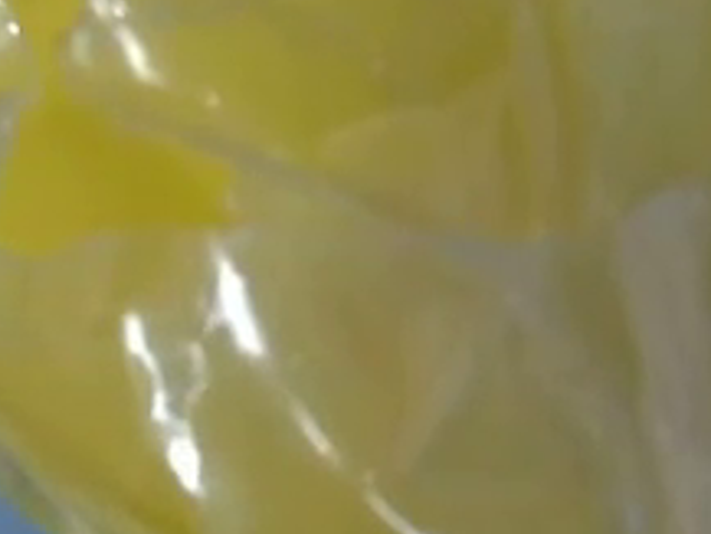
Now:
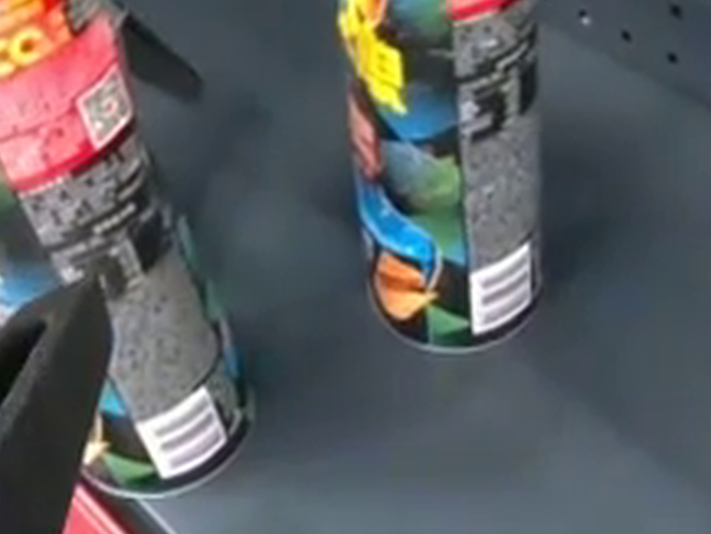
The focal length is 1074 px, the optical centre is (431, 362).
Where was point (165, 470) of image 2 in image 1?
hidden
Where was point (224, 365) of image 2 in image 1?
hidden
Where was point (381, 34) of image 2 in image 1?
out of view
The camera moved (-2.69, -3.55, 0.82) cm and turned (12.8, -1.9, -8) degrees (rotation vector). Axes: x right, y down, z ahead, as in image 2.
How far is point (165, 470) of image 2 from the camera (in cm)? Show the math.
In image 1: hidden, so can't triangulate
Depth by eye ≈ 34.7 cm
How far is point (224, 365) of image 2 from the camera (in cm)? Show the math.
In image 1: hidden, so can't triangulate
Depth by eye ≈ 34.3 cm
